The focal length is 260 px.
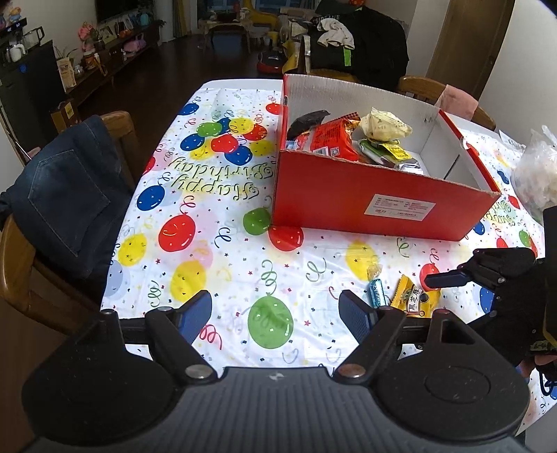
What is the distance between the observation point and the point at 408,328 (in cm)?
8.5

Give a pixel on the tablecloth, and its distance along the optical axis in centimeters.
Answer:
(223, 244), 28.8 centimeters

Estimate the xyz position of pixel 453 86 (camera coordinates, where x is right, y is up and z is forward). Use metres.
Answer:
(1.734, 1.421, 1.795)

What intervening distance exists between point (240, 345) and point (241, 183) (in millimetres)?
208

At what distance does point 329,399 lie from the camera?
0.050 meters

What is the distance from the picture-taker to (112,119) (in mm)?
430

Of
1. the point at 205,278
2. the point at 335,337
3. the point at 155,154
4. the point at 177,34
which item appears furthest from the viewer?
the point at 177,34

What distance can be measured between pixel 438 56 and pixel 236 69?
204.4 cm

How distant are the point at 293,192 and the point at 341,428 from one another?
0.234 metres

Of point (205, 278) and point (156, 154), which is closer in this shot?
point (205, 278)

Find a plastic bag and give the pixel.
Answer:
[536,174]

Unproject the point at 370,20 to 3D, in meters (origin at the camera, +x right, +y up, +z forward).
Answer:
(0.730, 1.632, 1.406)

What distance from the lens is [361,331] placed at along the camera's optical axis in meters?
0.105

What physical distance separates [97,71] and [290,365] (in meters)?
3.050

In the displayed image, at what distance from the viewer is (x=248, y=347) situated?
226 mm

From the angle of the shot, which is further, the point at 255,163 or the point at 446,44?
the point at 446,44

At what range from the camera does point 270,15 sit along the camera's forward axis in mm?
3252

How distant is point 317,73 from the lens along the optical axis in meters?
1.759

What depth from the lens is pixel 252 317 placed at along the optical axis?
24.4 centimetres
